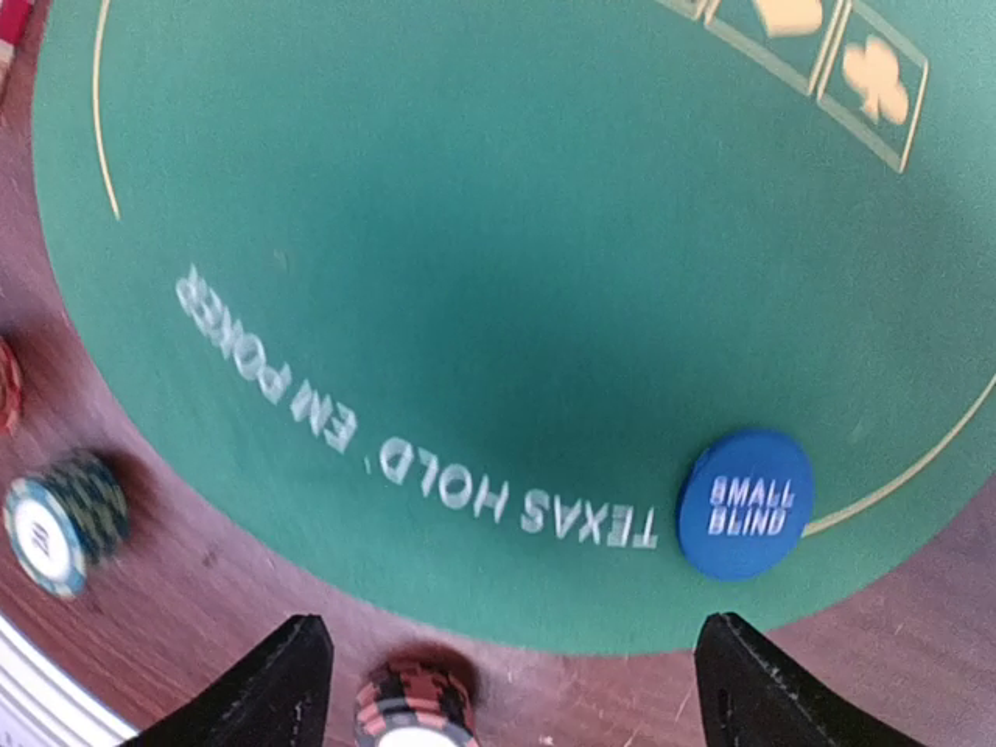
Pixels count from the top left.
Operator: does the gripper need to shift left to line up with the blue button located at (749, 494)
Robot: no
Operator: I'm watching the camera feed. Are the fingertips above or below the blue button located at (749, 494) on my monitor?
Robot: below
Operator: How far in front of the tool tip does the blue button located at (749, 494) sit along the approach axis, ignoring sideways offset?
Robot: 5.7 centimeters
